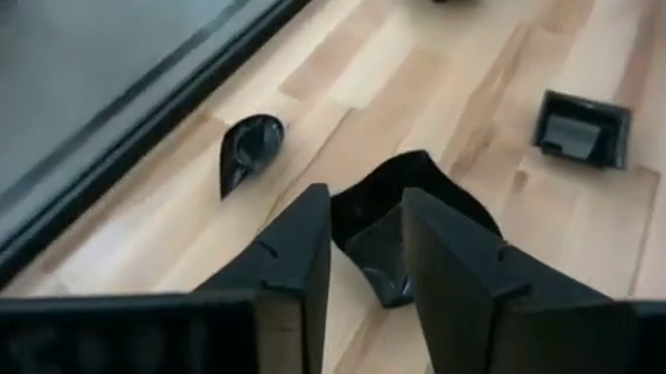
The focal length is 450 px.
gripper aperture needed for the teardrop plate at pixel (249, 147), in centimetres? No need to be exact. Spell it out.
Six centimetres.
